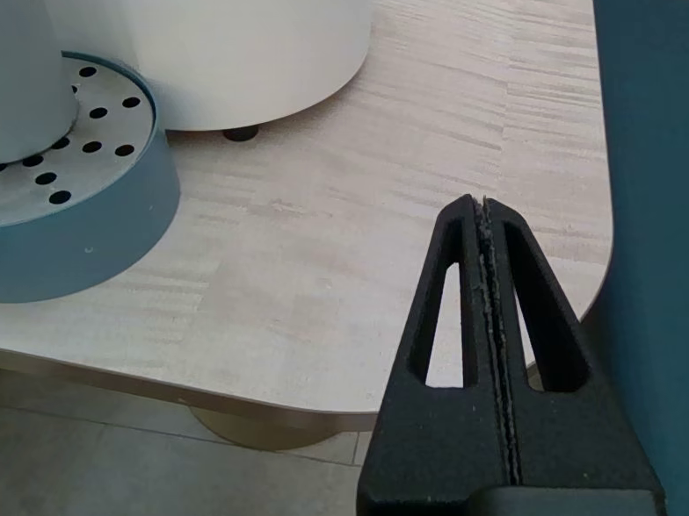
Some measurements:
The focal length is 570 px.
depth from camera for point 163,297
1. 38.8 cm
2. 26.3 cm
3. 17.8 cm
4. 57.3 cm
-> 2
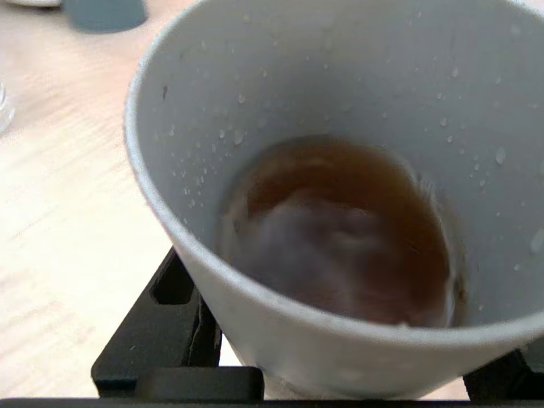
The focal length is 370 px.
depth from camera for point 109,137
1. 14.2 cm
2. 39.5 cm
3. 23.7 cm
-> 2
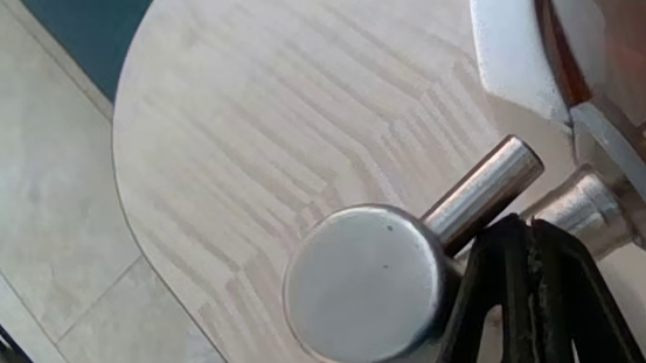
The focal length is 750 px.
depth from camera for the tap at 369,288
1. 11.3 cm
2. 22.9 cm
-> 1
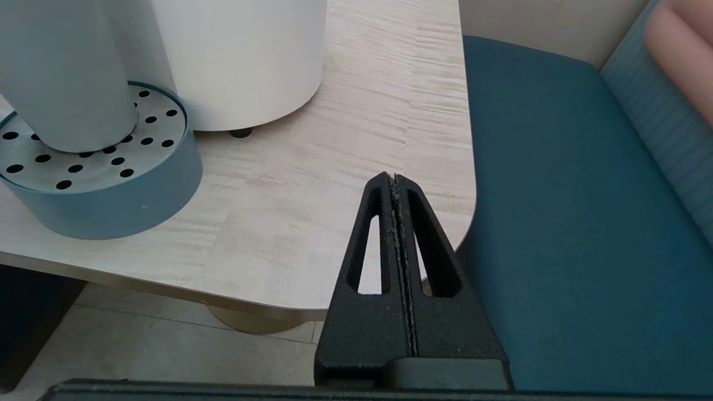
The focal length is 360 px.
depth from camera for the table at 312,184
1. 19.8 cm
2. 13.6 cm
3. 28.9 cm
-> 3
